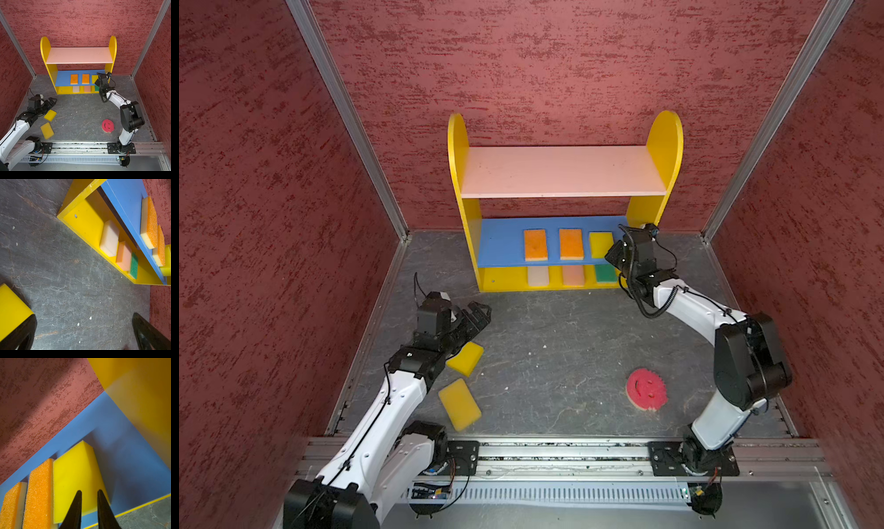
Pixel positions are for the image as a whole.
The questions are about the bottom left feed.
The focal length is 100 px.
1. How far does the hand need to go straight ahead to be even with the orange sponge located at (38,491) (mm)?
61 millimetres ahead.
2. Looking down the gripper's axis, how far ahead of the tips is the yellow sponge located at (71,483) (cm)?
The yellow sponge located at (71,483): 3.0 centimetres.
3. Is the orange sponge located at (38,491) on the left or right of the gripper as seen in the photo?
Left, no doubt.
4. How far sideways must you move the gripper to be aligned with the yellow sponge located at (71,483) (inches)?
Best guess: 0.8 inches to the left.
